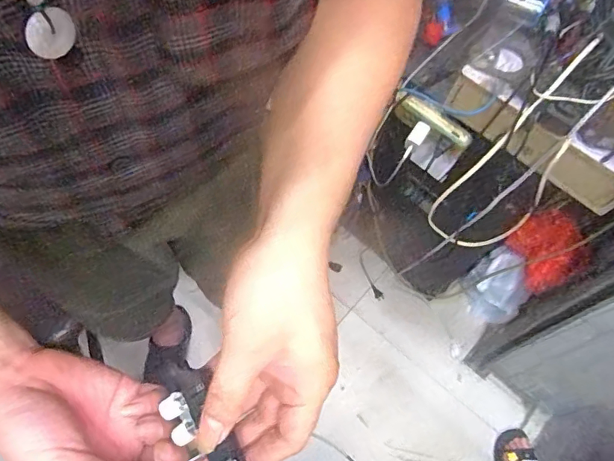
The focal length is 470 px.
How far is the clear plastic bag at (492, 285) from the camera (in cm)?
129.2
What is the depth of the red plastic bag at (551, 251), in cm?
113.7
